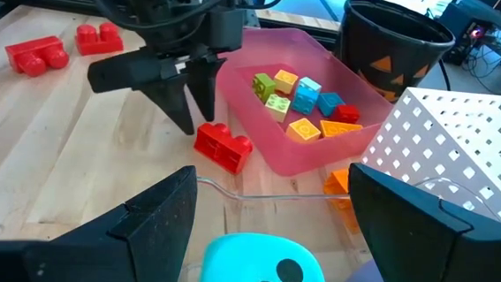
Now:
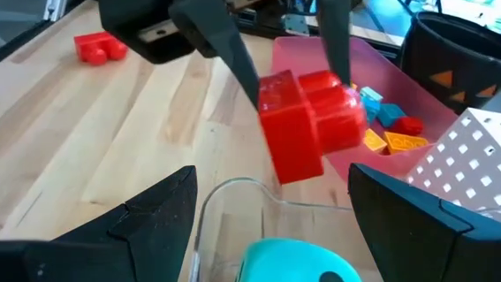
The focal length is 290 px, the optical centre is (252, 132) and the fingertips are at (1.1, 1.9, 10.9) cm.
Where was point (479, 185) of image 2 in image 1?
[422, 158]
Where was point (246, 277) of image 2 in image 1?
[208, 275]
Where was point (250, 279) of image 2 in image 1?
[211, 277]
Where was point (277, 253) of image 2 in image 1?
[236, 248]
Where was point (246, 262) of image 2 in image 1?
[208, 261]
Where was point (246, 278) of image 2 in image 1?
[208, 276]
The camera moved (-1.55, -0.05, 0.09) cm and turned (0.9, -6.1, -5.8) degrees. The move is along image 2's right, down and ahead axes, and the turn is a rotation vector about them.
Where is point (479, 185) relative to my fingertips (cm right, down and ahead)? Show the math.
In image 1: (422, 158)
Lens distortion: small, but there's too little parallax to triangulate reliably
Depth ≈ 27.1 cm
Right of the camera ≈ 21.5 cm
Down from the camera ≈ 5.0 cm
Offset = (right, down, depth) - fingertips = (21.5, 5.0, 27.1) - (1.1, 1.9, 10.9) = (20.4, 3.1, 16.2) cm
Between the fingers? no
